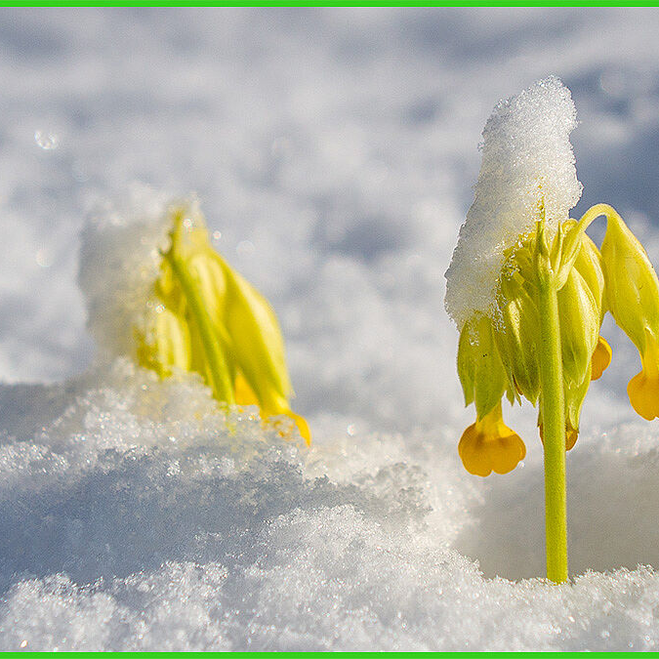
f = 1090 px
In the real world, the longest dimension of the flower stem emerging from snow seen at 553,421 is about 4.0 centimetres.
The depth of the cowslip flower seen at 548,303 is 12.1 centimetres.
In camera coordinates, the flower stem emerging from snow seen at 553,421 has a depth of 12.2 centimetres.
